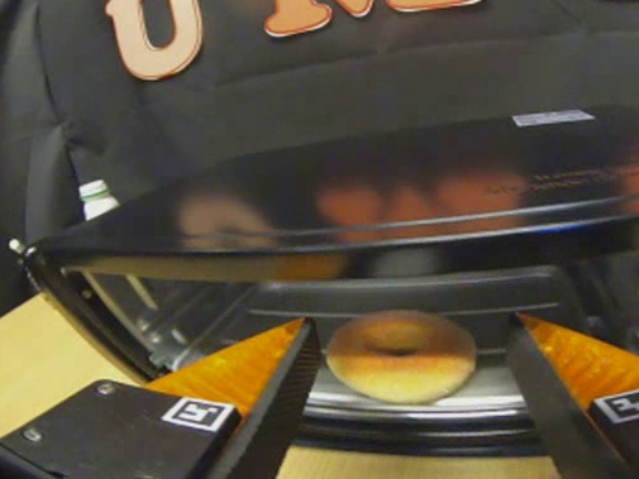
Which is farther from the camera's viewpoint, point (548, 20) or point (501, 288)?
point (548, 20)

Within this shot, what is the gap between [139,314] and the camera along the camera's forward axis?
210 mm

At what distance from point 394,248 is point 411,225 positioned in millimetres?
12

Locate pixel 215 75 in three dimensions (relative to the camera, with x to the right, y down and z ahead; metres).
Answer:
(-0.211, -0.344, 0.713)

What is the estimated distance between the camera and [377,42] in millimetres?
585

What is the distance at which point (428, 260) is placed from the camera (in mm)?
98

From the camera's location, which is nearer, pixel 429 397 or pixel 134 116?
pixel 429 397

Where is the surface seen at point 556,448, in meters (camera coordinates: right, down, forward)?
(0.057, 0.068, 0.084)

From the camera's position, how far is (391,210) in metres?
0.123

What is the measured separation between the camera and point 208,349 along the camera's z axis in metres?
0.244

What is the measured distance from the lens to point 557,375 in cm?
9.5

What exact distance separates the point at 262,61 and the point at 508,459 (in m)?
0.726

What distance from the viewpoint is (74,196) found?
3.028ft

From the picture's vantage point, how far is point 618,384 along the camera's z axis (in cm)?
8.1

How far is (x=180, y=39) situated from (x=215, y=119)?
204 millimetres

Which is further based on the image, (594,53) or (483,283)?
(594,53)

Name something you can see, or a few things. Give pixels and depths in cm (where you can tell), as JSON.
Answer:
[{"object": "bagel", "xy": [401, 355], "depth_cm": 17.5}, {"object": "open toaster oven", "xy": [475, 183]}]

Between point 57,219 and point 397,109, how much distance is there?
0.862 m
